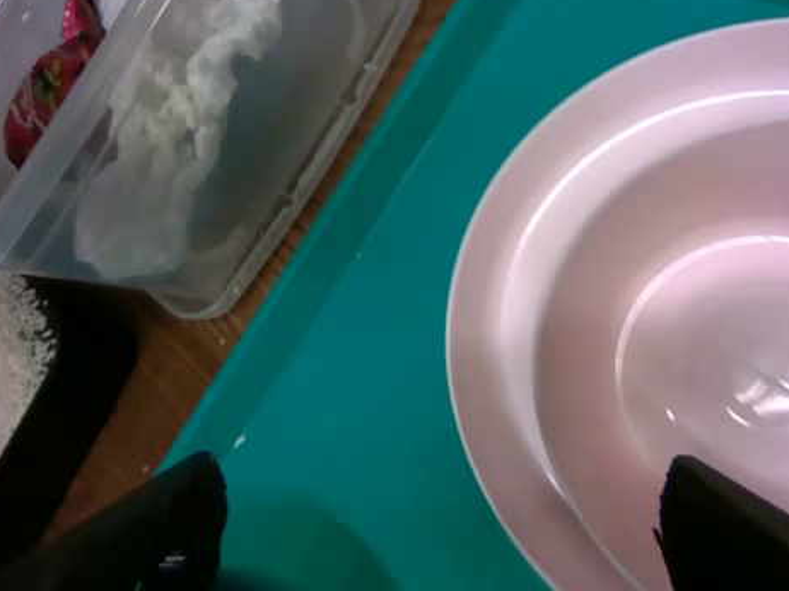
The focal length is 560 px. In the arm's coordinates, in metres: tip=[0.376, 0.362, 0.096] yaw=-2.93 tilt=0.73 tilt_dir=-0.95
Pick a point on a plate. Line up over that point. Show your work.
Plate: pixel (728, 217)
Going straight down, the gripper lands at: (537, 450)
Offset right in the picture ≈ 0.064 m
Offset up in the picture ≈ 0.073 m
Picture right, in the arm's axes = (cos(yaw), sin(yaw)) = (cos(-2.93), sin(-2.93)) = (-0.978, -0.210)
Picture up, in the arm's axes = (-sin(yaw), cos(yaw)) = (0.210, -0.978)
Move = offset right × picture right + offset up × picture up = 0.064 × (-0.978, -0.210) + 0.073 × (0.210, -0.978) = (-0.047, -0.085) m
New position = tip + move = (0.376, 0.362) + (-0.047, -0.085) = (0.329, 0.277) m
Length of the move = √((-0.047)² + (-0.085)²) = 0.097 m
Lined up already (within 0.02 m)? 0.097 ≥ 0.02, so no
